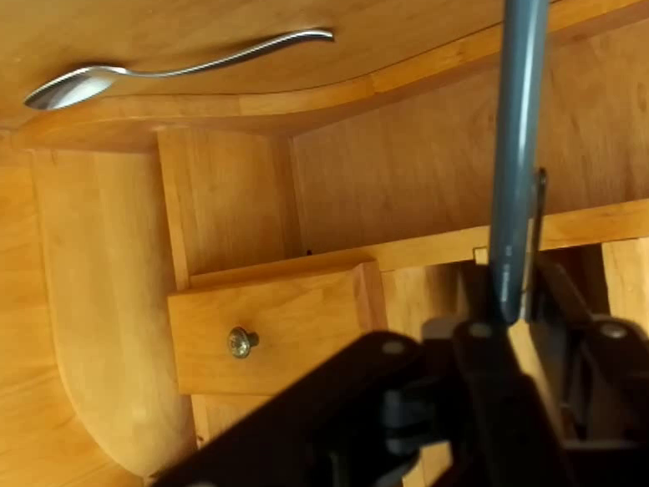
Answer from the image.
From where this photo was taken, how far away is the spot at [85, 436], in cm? approximately 57.8 cm
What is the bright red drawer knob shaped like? It's round, but dull metallic, not red.
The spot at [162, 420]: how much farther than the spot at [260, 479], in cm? approximately 53.1 cm
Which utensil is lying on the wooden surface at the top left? Spoon
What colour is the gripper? Black.
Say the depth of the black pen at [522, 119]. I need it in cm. approximately 13.6 cm
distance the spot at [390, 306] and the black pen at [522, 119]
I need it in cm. approximately 26.0 cm
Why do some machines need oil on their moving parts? Oil reduces friction and wear between the parts.
